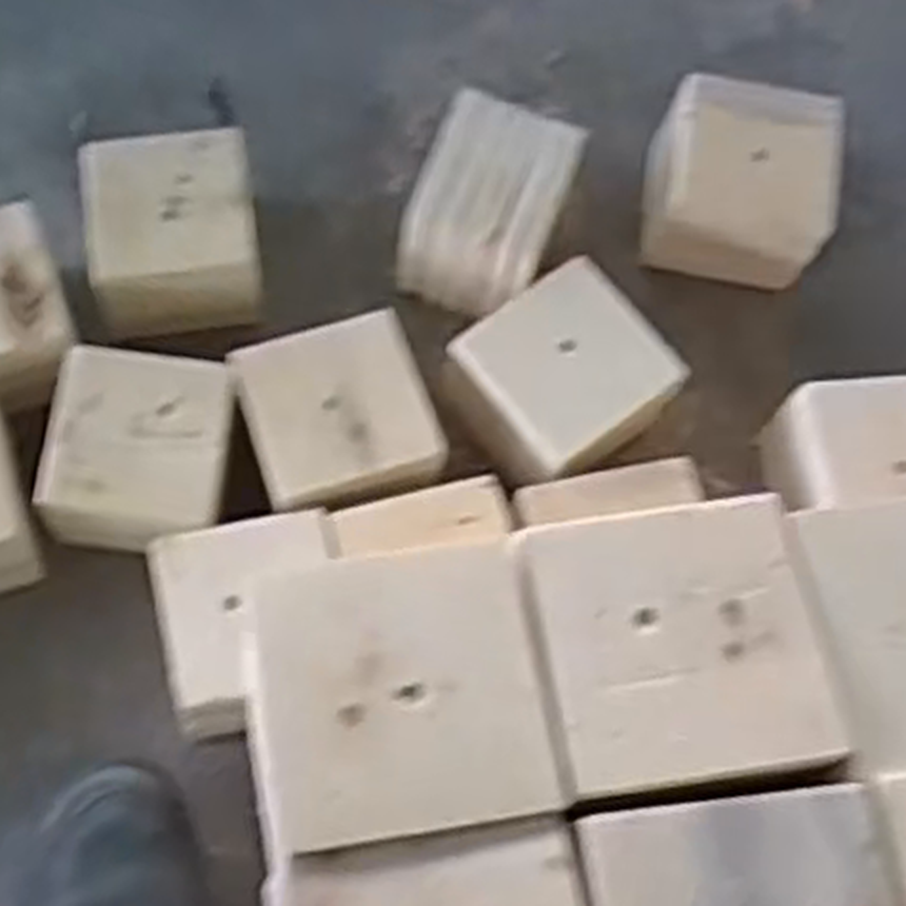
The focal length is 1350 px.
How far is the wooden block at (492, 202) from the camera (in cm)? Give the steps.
Opposite edges: (521, 105), (440, 307)
Real span ~ 13.1 cm
Span in the image = sqrt((521 - 440)**2 + (307 - 105)**2) = 218 px
Depth = focal length * real span / span in the image = 1350 * 13.1 / 218 = 81.1 cm
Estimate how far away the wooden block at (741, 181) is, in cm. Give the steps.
Opposite edges: (761, 83), (724, 282)
Real span ~ 12.4 cm
Span in the image = sqrt((761 - 724)**2 + (282 - 83)**2) = 202 px
Depth = focal length * real span / span in the image = 1350 * 12.4 / 202 = 82.9 cm
